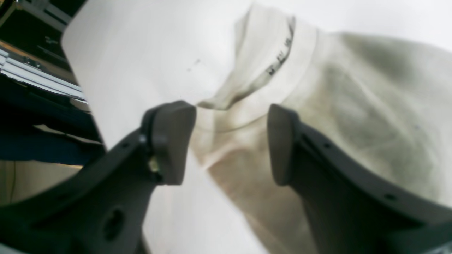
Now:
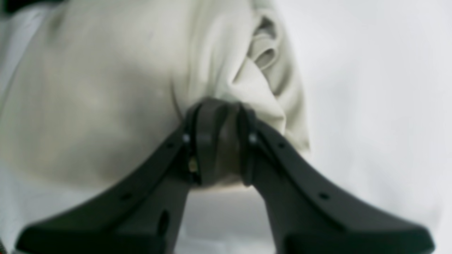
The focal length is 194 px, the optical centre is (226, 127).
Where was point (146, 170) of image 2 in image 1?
on the gripper
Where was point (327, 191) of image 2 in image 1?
on the gripper
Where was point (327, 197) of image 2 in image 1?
on the gripper
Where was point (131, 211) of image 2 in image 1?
on the gripper
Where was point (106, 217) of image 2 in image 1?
on the gripper
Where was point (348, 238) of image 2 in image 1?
on the gripper
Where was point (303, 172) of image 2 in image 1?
on the gripper
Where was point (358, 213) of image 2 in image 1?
on the gripper
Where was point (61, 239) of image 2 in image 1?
on the gripper
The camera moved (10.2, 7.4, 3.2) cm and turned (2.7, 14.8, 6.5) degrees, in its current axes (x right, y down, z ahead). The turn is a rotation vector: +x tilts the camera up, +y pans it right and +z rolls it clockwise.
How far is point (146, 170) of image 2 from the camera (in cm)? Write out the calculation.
Match in image 1: it moves with the camera, so can't triangulate
Depth ≈ 6.9 cm
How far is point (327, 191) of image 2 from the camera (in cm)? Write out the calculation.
Match in image 1: it moves with the camera, so can't triangulate
Depth ≈ 5.8 cm
